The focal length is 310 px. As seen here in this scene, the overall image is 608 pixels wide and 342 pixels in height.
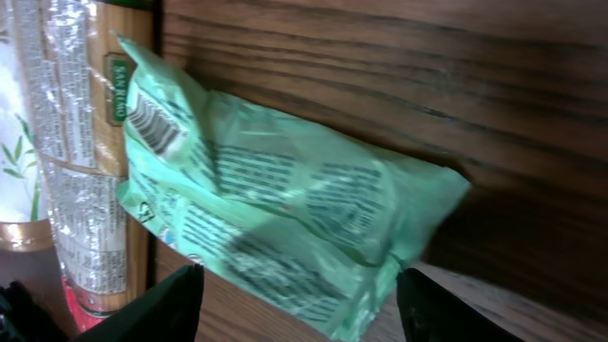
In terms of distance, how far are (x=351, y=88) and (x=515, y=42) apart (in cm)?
4.6

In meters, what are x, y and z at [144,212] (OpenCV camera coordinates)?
(-0.061, 0.017, 0.120)

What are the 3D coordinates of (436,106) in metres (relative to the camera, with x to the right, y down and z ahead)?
(0.040, -0.019, 0.090)

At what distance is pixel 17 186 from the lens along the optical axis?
200 mm

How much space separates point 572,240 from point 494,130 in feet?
0.117

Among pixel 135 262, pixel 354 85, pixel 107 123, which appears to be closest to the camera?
pixel 354 85

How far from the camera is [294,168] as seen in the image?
9.3 cm

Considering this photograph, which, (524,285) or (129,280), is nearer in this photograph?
(524,285)

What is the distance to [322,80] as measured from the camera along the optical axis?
107 mm

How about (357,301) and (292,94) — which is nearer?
(357,301)

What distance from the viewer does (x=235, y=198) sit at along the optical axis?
100 millimetres

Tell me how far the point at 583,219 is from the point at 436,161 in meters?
0.039

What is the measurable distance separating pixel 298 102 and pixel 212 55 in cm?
4.6

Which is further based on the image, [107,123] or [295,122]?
[107,123]

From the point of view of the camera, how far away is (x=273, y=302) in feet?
0.328

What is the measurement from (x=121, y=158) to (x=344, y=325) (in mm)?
129

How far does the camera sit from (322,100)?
10.9 centimetres

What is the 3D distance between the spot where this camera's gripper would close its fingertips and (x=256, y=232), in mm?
21

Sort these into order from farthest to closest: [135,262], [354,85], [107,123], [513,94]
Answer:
[135,262]
[107,123]
[354,85]
[513,94]

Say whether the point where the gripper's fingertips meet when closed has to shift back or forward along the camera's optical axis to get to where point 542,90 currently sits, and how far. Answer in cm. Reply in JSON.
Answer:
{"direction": "back", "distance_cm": 1.8}

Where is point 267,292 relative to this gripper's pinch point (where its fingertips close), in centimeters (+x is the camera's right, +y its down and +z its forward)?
(-1.1, 0.5, 0.5)

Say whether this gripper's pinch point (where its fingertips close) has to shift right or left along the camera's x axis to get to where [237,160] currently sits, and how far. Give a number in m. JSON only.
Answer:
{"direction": "left", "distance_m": 0.021}

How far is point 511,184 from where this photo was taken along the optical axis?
86 millimetres

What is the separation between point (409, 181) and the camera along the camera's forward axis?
0.084 meters

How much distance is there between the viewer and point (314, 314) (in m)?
0.098

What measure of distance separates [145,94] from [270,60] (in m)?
0.046

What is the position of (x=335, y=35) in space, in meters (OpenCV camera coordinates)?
(0.011, -0.044, 0.100)
